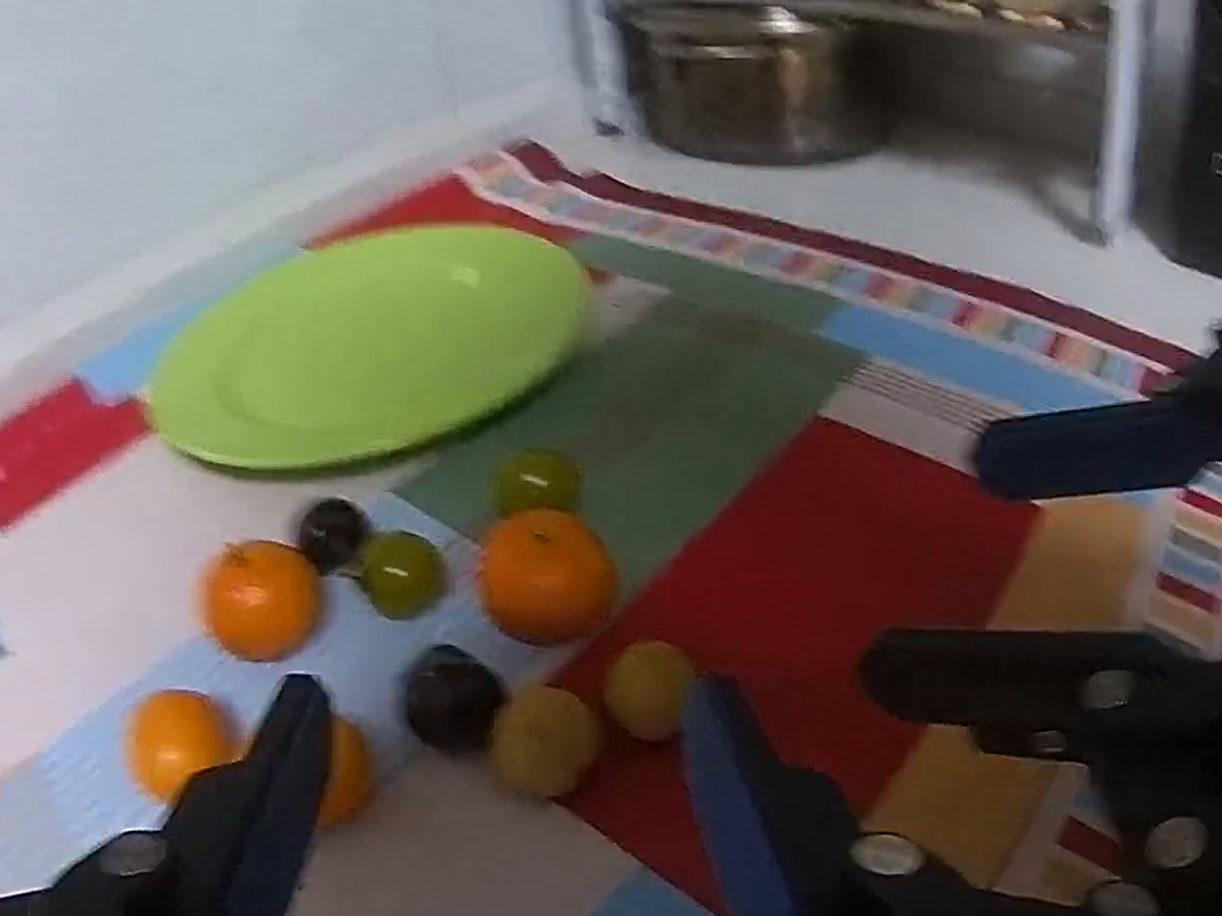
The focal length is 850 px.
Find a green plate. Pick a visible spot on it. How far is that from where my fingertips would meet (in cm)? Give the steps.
Where the fingertips would meet: pixel (506, 698), depth ≈ 13.1 cm
Green plate: pixel (376, 344), depth ≈ 41.2 cm
Ahead = object depth - fingertip depth = 41.2 - 13.1 = 28.1 cm
Right of the fingertips ≈ -6.5 cm
Down from the fingertips ≈ -10.2 cm
Straight-line distance = √(ahead² + right² + down²) = √(28.1² + (-6.5)² + (-10.2)²) = 30.6 cm
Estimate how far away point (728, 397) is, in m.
0.338
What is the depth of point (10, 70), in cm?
34.5
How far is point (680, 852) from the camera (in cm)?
19.3
